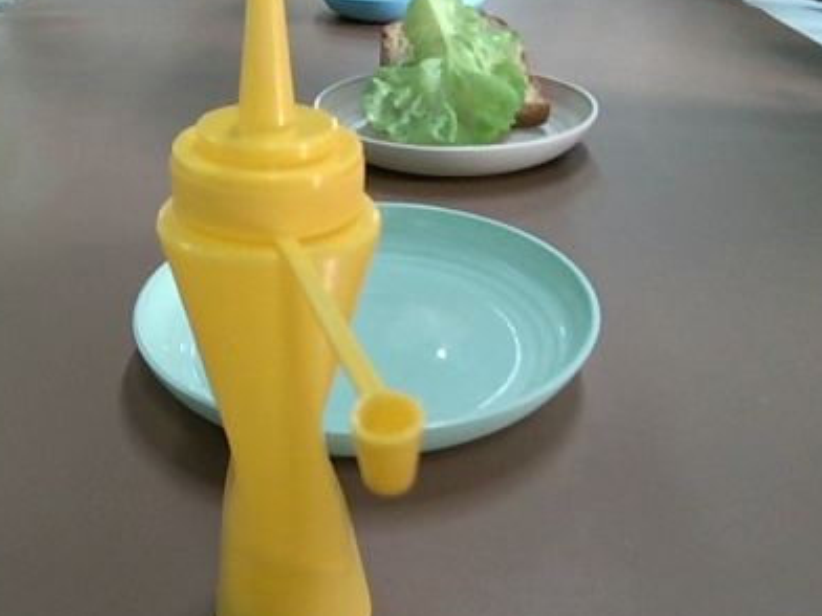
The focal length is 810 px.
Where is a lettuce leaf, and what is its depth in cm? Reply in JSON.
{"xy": [458, 95], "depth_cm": 56.0}
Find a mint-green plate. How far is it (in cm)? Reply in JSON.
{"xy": [477, 321], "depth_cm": 37.1}
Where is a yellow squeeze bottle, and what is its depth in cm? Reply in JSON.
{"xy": [271, 221], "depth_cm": 14.5}
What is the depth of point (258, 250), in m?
0.15
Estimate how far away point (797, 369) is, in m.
0.34
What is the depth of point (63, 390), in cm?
35.0
